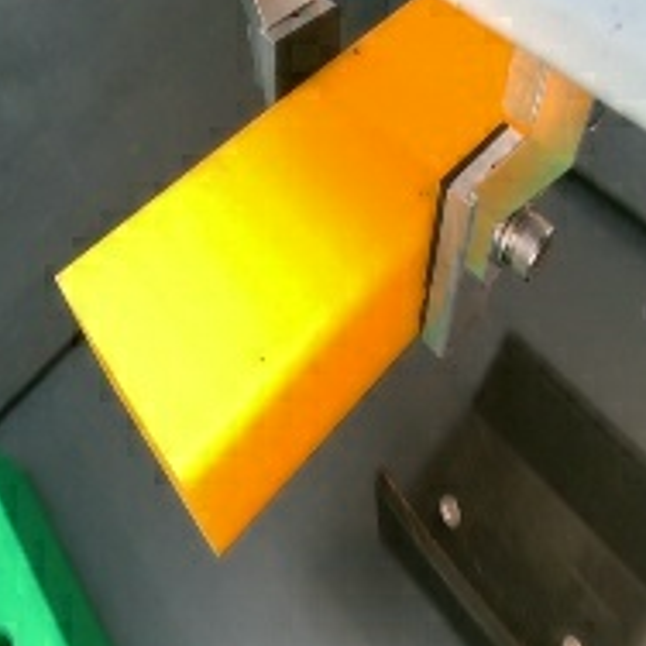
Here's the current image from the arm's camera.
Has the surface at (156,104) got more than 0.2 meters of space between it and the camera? yes
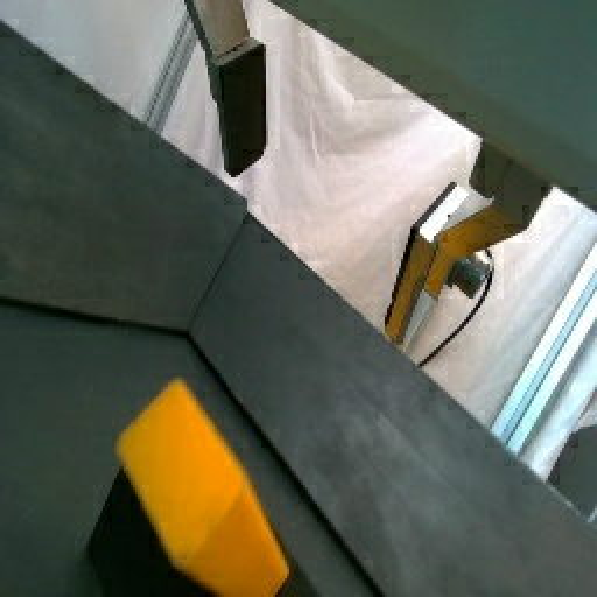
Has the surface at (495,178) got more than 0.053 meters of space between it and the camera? yes
